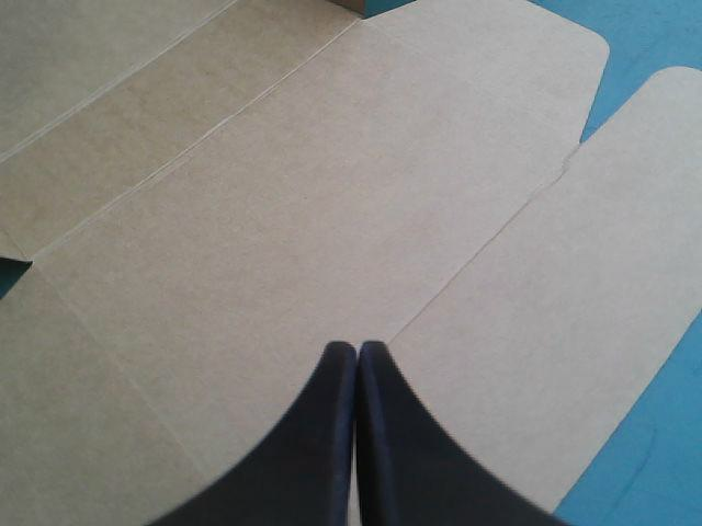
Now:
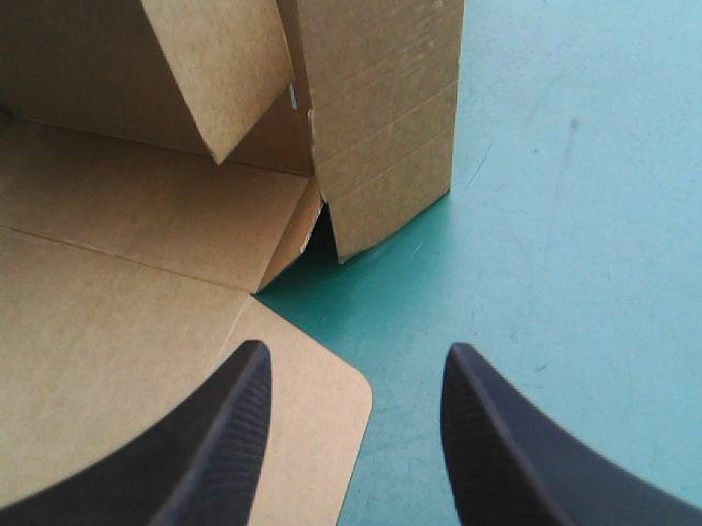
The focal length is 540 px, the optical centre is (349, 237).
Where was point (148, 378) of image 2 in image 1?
[179, 250]
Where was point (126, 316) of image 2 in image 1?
[167, 189]
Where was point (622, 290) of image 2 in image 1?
out of view
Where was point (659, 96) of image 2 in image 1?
out of view
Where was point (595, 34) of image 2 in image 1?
out of view
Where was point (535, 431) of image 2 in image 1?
on the gripper
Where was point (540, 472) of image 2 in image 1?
on the gripper
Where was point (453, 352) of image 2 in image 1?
on the gripper
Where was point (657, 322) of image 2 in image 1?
out of view
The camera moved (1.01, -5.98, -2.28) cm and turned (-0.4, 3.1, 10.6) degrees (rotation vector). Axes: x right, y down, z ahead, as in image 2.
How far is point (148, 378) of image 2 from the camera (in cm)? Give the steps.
Same point in image 1: (179, 250)
Lens distortion: small
Corrected for the turn = (179, 250) rotated by (0.4, -3.1, -10.6) degrees = (152, 281)
Disparity in y = 281 - 378 = -97 px
Pixels from centre = 281 - 237 = 44 px
Depth = (focal length · move down - pixels from centre · move ahead) / disparity = (540 · (-5.98) - 44 · (-2.28)) / (-97) = (-3229.2 - (-100.32)) / (-97) = -3128.88 / (-97) = 32.3 cm
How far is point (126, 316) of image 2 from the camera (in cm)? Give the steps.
Same point in image 1: (167, 189)
Lens distortion: small
Corrected for the turn = (167, 189) rotated by (0.4, -3.1, -10.6) degrees = (128, 222)
Disparity in y = 222 - 316 = -94 px
Pixels from centre = 222 - 237 = -15 px
Depth = (focal length · move down - pixels from centre · move ahead) / disparity = (540 · (-5.98) - (-15) · (-2.28)) / (-94) = (-3229.2 - 34.2) / (-94) = -3263.4 / (-94) = 34.7 cm
